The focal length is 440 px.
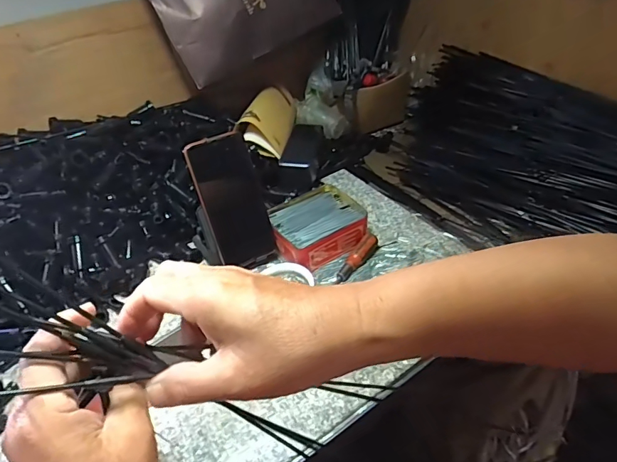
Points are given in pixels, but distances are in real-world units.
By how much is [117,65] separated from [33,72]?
0.120m

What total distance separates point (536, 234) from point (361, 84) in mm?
431

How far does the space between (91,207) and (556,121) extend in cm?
71.0

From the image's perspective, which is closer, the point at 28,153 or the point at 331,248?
the point at 331,248

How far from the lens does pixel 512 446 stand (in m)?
0.904

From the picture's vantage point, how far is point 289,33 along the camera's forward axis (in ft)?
2.392

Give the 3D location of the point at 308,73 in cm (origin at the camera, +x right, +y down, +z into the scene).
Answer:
(0.0, -31.5, 88.1)

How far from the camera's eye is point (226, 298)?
8.73 inches

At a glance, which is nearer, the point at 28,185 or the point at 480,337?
the point at 480,337

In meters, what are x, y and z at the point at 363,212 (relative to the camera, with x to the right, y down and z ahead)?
(0.078, -0.026, 0.622)

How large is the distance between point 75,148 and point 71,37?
169 mm

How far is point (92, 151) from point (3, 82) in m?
0.157

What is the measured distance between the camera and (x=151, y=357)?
0.822ft

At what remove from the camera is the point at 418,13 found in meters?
0.911

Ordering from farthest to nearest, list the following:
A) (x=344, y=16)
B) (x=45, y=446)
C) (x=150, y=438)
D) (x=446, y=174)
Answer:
1. (x=344, y=16)
2. (x=446, y=174)
3. (x=150, y=438)
4. (x=45, y=446)

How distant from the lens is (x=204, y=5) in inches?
26.46

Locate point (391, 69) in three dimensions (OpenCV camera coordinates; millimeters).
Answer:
(180, -350, 948)

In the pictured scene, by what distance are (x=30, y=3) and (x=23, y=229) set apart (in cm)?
41.2

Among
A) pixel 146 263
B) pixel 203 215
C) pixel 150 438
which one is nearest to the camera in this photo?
pixel 150 438

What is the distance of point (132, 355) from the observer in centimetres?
24.6

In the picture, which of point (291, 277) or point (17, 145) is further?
point (17, 145)

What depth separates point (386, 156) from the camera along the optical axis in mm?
864

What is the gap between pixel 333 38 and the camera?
0.855 metres
